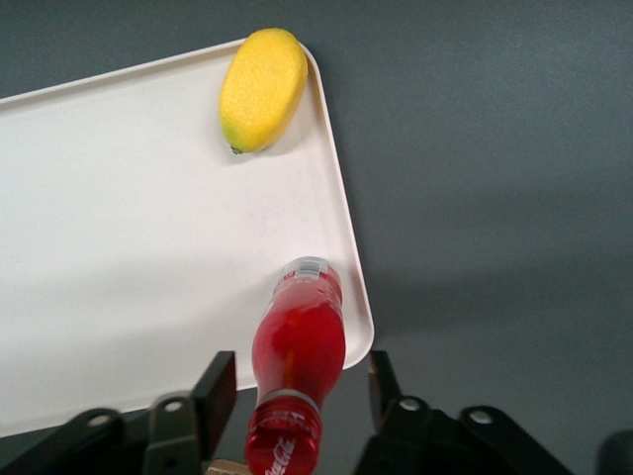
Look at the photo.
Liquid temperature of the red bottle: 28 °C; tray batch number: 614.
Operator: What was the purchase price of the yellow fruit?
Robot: The purchase price cannot be determined from the photo.
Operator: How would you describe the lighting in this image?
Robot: The lighting is rather dim and diffuse, with soft shadows.
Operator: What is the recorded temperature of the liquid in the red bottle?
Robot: The recorded temperature of the liquid is 28 °C.
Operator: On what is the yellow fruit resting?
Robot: On the pale tray.
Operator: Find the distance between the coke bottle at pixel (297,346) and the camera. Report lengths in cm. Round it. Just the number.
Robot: 18
